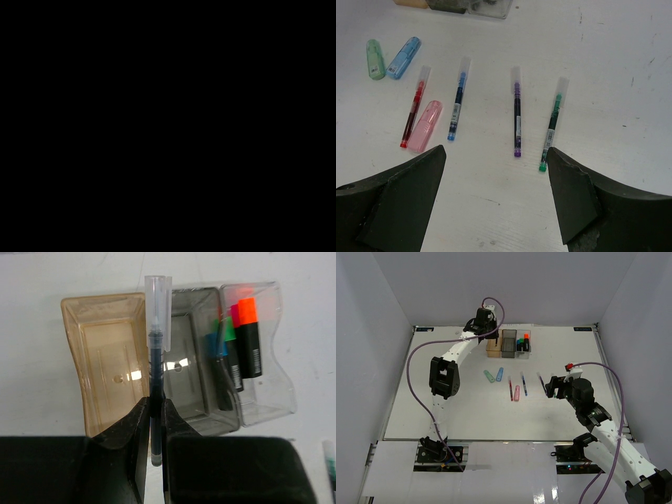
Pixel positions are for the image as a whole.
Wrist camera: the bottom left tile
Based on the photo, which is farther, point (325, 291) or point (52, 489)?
point (325, 291)

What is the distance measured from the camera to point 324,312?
34.7 centimetres

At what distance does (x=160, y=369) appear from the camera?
13.5 cm

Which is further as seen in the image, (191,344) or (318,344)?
(318,344)

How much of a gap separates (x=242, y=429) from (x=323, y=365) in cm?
18.6

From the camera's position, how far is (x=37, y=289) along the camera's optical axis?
23.4 cm

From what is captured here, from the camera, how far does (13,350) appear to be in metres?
0.227

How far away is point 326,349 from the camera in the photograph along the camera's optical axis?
34.8 centimetres

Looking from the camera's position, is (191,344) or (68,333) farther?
(191,344)

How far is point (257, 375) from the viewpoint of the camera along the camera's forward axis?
281mm

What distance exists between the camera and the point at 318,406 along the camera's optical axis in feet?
1.124

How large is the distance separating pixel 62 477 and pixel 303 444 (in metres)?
0.400

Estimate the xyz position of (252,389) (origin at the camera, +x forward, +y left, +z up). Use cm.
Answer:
(30.8, -13.2, -1.4)

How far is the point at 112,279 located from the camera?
256 millimetres

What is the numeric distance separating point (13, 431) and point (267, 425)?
339mm

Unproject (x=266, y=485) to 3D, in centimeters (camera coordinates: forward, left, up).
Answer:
(2.9, -1.5, -1.5)

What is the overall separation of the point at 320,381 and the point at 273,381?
0.320 feet
